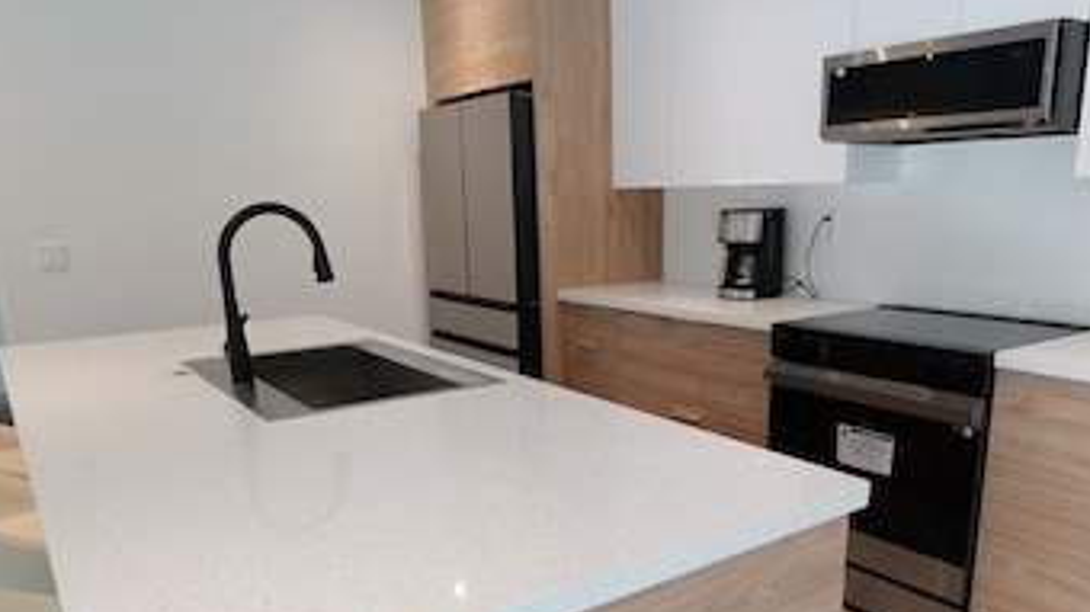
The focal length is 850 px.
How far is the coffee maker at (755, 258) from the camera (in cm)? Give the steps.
Edges: (752, 207), (752, 298)
True size ~ 35.8 cm
Size in the image = 298 - 207 = 91 px
Depth = focal length * true size / size in the image = 850 * 35.8 / 91 = 334.4 cm
